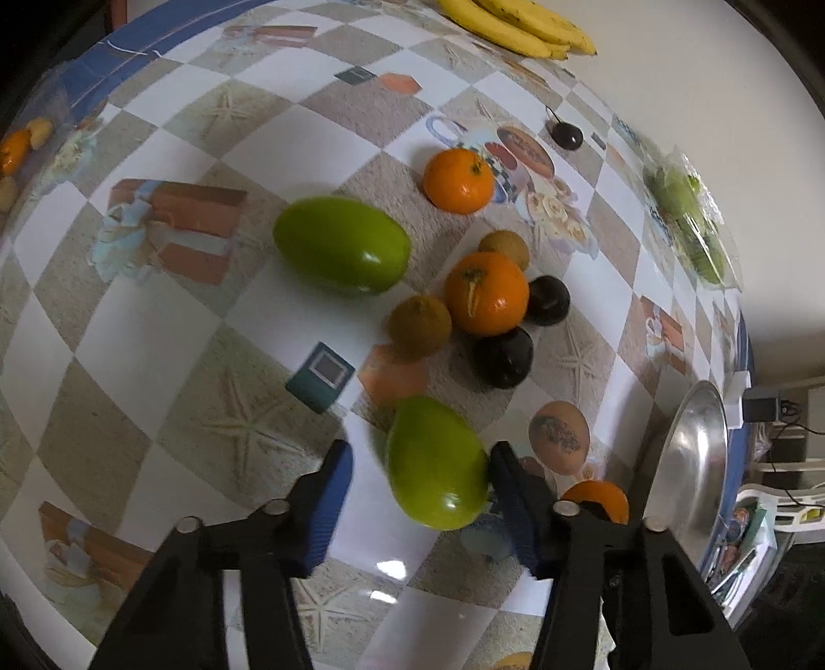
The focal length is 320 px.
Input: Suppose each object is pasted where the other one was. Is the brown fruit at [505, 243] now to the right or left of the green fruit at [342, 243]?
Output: Left
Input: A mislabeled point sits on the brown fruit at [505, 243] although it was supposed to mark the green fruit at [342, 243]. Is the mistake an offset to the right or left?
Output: Right
